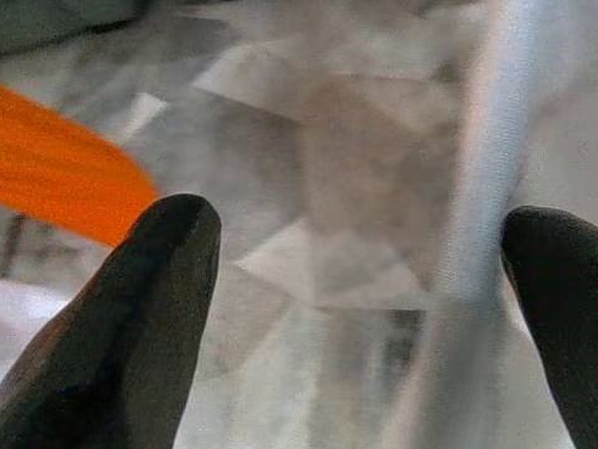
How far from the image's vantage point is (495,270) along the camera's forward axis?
0.303 ft

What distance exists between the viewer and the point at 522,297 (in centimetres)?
9.0

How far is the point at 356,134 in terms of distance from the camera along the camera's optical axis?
37.12 inches

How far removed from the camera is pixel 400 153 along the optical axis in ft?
2.940

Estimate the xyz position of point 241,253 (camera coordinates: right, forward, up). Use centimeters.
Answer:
(-10.8, 98.8, -5.5)

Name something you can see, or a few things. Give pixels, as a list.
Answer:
- white cloth (515, 188)

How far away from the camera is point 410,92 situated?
91.8cm

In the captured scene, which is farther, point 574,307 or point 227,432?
point 227,432

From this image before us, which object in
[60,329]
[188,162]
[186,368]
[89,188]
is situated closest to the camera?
[60,329]

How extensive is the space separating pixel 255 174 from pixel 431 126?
0.358 meters

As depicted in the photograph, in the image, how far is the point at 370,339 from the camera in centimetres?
84.2

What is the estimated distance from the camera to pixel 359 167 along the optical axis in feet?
3.031

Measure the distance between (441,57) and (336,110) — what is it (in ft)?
0.721

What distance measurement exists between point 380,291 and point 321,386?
18.5cm

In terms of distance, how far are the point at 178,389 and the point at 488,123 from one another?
7.3 cm

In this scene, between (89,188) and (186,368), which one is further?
(89,188)

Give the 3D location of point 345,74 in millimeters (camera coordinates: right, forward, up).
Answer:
(92, 989, 297)

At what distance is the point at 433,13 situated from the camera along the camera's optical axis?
0.942 metres
